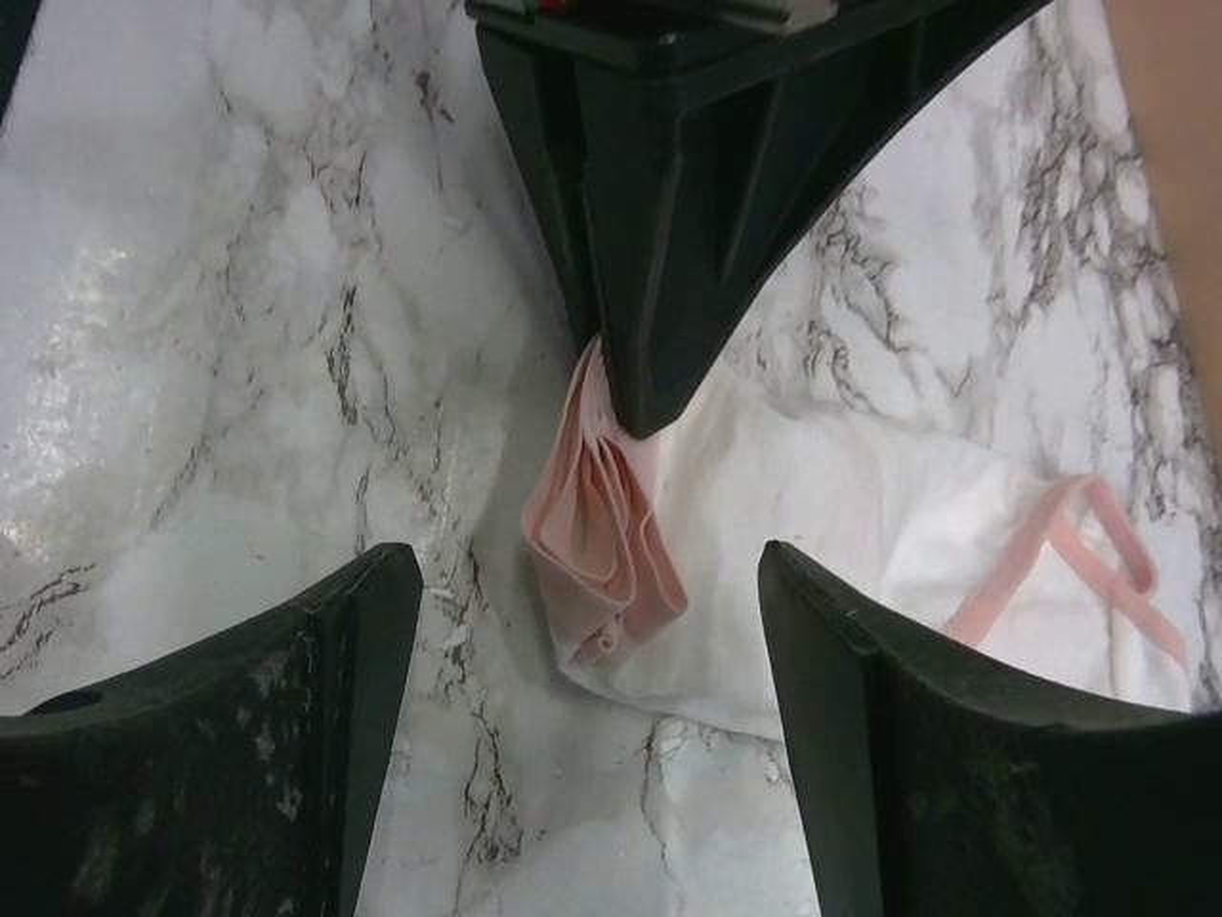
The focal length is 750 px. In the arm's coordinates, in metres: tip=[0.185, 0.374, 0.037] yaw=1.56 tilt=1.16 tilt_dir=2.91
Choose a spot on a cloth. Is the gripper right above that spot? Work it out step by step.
Cloth: at (646, 533)
Spot straight below the gripper: (587, 562)
Error right in the image ≈ 0.013 m
Error up in the image ≈ 0.006 m
Image right, in the arm's axes = (cos(yaw), sin(yaw)) = (cos(1.56), sin(1.56)) = (0.011, 1.000)
Image up, in the arm's axes = (-sin(yaw), cos(yaw)) = (-1.000, 0.011)
Move = error right × image right + error up × image up = 0.013 × (0.011, 1.000) + 0.006 × (-1.000, 0.011) = (-0.006, 0.013) m
Target = tip + move = (0.185, 0.374) + (-0.006, 0.013) = (0.179, 0.387) m
Distance to move = √((-0.006)² + 0.013²) = 0.014 m
Lined up (within 0.02 m)? 0.014 < 0.02, so yes
